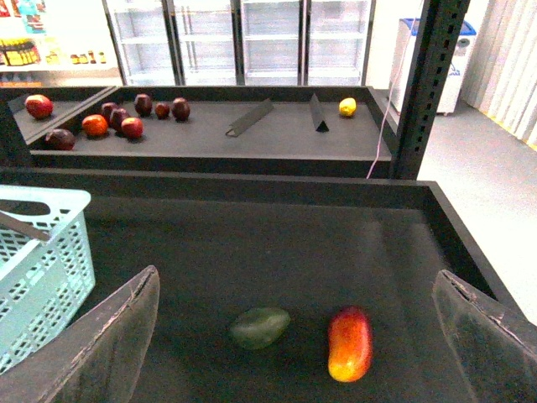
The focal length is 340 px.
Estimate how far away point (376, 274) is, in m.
0.652
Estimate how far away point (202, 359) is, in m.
0.493
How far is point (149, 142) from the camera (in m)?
1.160
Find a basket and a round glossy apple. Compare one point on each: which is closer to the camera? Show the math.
Basket: at (47, 277), depth ≈ 48.0 cm
Round glossy apple: at (39, 107), depth ≈ 138.2 cm
Compare the depths: 48.0 < 138.2
Closer to the camera: basket
